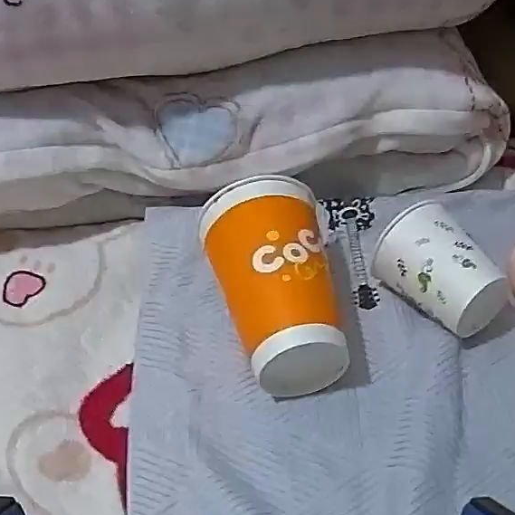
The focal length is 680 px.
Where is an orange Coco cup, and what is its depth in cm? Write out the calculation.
Location: (260, 234)
Opposite edges: (224, 298), (330, 274)
Size in the image = sqrt((330 - 224)^2 + (298 - 274)^2) = 109 px
Physical size: about 7.0 cm
Distance from the camera = focal length * physical size / size in the image = 680 * 7.0 / 109 = 43.7 cm
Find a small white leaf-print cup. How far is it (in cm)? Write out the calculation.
Location: (425, 259)
Opposite edges: (390, 222), (489, 322)
Size in the image = sqrt((489 - 390)^2 + (322 - 222)^2) = 141 px
Physical size: about 9.7 cm
Distance from the camera = focal length * physical size / size in the image = 680 * 9.7 / 141 = 46.8 cm
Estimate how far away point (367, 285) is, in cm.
50.0
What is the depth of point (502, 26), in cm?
62.0
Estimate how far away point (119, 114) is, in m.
0.51
